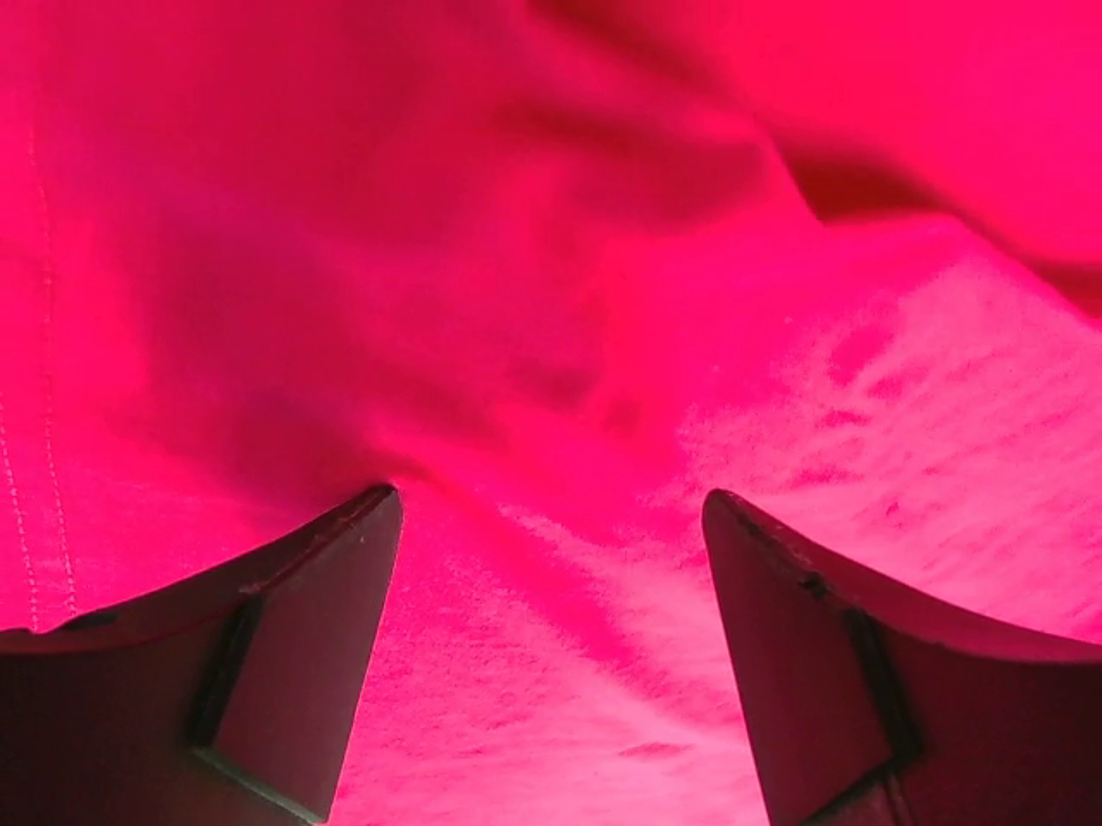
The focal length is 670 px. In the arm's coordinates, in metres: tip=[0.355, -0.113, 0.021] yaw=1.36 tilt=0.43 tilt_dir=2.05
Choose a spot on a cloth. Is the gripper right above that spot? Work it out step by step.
Cloth: at (551, 499)
Where the gripper would land: (529, 475)
Error right in the picture ≈ 0.006 m
Error up in the picture ≈ -0.009 m
Picture right, in the arm's axes = (cos(yaw), sin(yaw)) = (cos(1.36), sin(1.36)) = (0.209, 0.978)
Picture up, in the arm's axes = (-sin(yaw), cos(yaw)) = (-0.978, 0.209)
Move = error right × picture right + error up × picture up = 0.006 × (0.209, 0.978) + (-0.009) × (-0.978, 0.209) = (0.010, 0.004) m
Goal = tip + move = (0.355, -0.113) + (0.010, 0.004) = (0.365, -0.109) m
Length of the move = √(0.010² + 0.004²) = 0.011 m
Lined up (within 0.02 m)? 0.011 < 0.02, so yes
